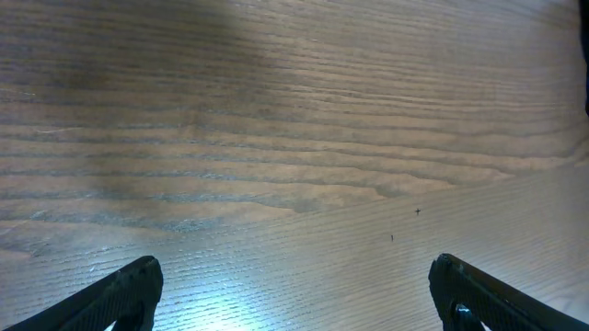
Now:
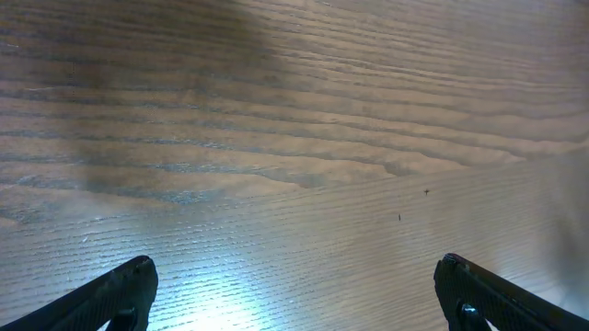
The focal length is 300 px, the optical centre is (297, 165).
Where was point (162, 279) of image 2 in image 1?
[164, 303]
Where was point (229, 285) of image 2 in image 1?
[229, 308]
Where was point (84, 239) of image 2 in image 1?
[91, 269]
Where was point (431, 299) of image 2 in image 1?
[427, 316]
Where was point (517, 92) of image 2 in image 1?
[502, 112]
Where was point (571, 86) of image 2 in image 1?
[554, 104]
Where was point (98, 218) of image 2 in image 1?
[104, 248]
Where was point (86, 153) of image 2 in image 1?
[94, 188]
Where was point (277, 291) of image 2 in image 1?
[275, 313]
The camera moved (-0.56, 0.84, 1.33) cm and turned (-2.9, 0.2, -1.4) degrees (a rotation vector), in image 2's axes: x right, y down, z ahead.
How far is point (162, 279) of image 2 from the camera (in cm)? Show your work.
Match in image 1: (164, 303)
Lens distortion: small
Without the rotation = (164, 303) rotated by (2.9, -0.2, 1.4) degrees = (163, 282)
Shift in y = 282 - 279 = 3 px, too small to triangulate
Estimated depth: about 18.3 cm
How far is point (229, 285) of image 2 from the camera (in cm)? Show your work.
Match in image 1: (229, 308)
Lens distortion: small
Without the rotation = (229, 308) rotated by (2.9, -0.2, 1.4) degrees = (226, 288)
Shift in x = 226 - 229 = -3 px, too small to triangulate
Estimated depth: about 20.1 cm
